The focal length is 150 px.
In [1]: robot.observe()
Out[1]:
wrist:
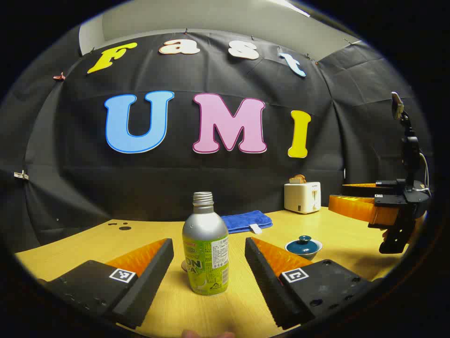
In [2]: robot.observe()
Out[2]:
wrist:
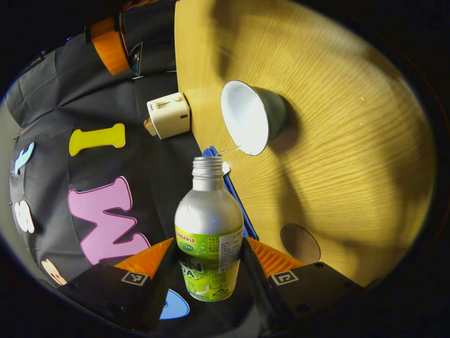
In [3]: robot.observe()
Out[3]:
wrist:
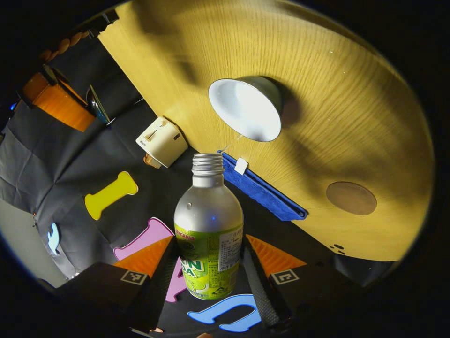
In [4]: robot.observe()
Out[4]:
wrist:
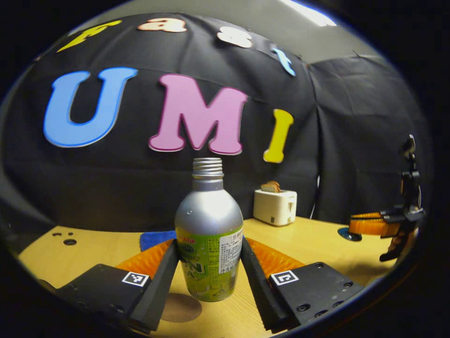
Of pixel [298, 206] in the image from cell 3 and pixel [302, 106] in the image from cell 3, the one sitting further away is pixel [298, 206] in the image from cell 3.
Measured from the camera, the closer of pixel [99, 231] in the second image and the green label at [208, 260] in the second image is the green label at [208, 260] in the second image.
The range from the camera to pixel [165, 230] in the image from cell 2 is 47.3 centimetres.
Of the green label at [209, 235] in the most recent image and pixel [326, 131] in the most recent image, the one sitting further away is pixel [326, 131] in the most recent image.
